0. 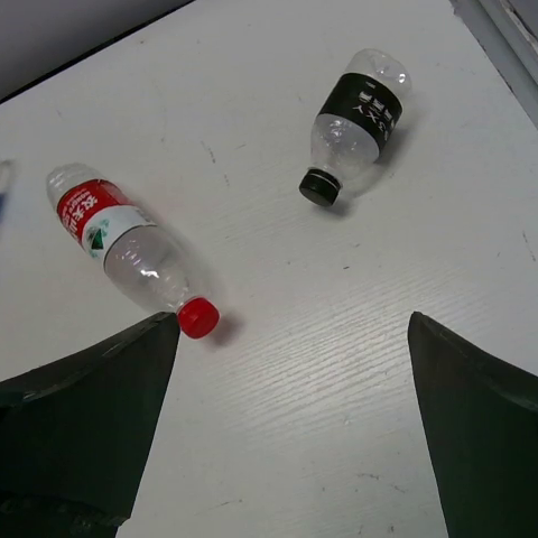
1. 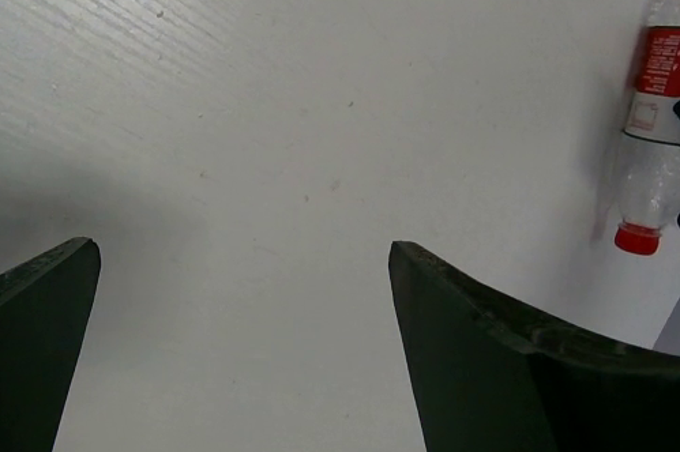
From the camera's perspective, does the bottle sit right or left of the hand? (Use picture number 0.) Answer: Right
